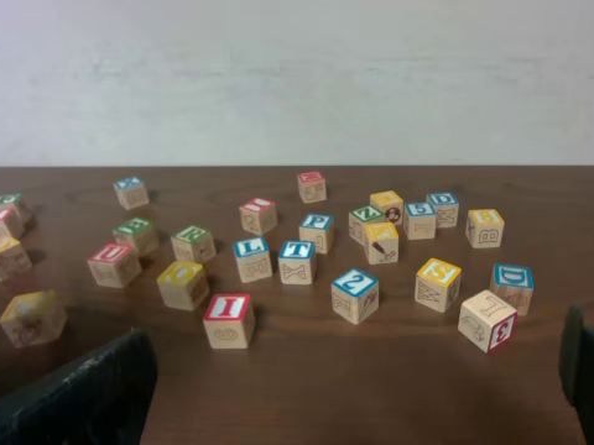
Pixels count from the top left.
(1) sideways offset the yellow-faced cube at x=32, y=319 vs gripper
Tell me briefly.
Solution: For the yellow-faced cube at x=32, y=319: 0.253 m left.
(2) What's the along-axis gap between the gripper tips and the yellow-faced cube at x=32, y=319? Tell me briefly.
Solution: Something like 0.176 m.
